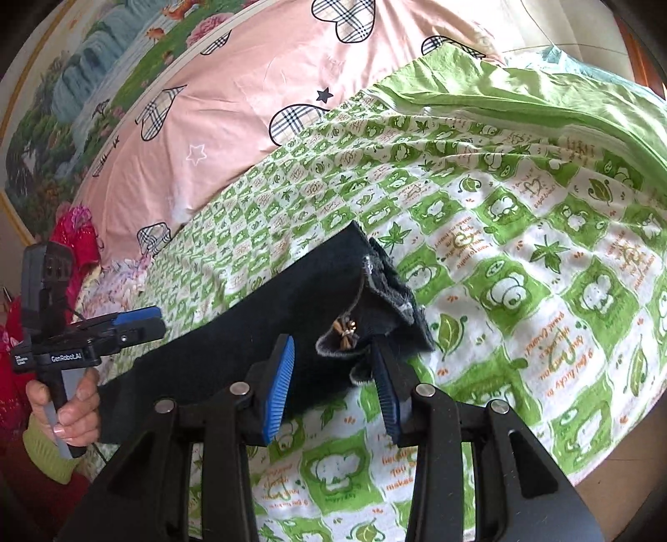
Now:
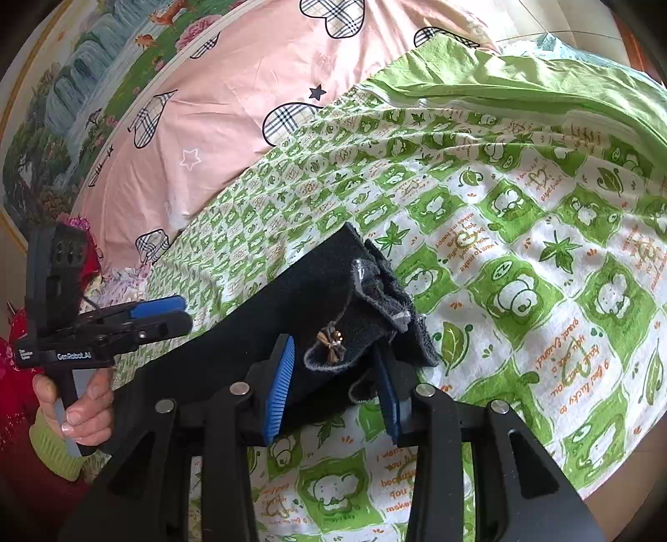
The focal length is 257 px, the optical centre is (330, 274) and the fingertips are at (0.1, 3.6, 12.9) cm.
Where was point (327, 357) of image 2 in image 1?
[340, 344]
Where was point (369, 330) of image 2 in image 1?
[379, 320]
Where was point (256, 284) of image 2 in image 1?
[260, 278]
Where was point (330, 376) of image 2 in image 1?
[336, 363]
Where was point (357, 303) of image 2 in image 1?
[367, 295]
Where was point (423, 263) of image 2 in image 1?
[423, 260]
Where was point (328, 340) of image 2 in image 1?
[342, 329]
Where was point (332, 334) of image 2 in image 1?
[346, 324]
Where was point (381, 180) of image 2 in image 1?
[385, 183]
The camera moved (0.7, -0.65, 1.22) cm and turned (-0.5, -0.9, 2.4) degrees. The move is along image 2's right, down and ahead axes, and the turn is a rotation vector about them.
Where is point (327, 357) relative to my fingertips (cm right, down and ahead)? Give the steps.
Match in image 1: (340, 344)
Lens distortion: too large to triangulate
Depth by eye ≈ 11.3 cm
Right of the camera ≈ -0.1 cm
Down from the camera ≈ 3.8 cm
From the fingertips = (right, down, depth) − fingertips = (-0.1, 3.8, 11.3) − (0.1, 3.6, 12.9) = (-0.2, 0.2, -1.6) cm
Between the fingers? yes
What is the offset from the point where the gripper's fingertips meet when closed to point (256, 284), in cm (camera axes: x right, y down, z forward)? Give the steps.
Match in image 1: (260, 278)
Lens distortion: small
Without the rotation = (260, 278) rotated by (0.5, 0.9, -2.4) degrees = (265, 279)
Shift in x = 265 − 256 = 9 px, too small to triangulate
Depth by eye ≈ 29.8 cm
Right of the camera ≈ -8.8 cm
Down from the camera ≈ 1.2 cm
From the fingertips = (right, down, depth) − fingertips = (-8.8, 1.2, 29.8) − (0.1, 3.6, 12.9) = (-8.9, -2.4, 16.9) cm
Between the fingers? no
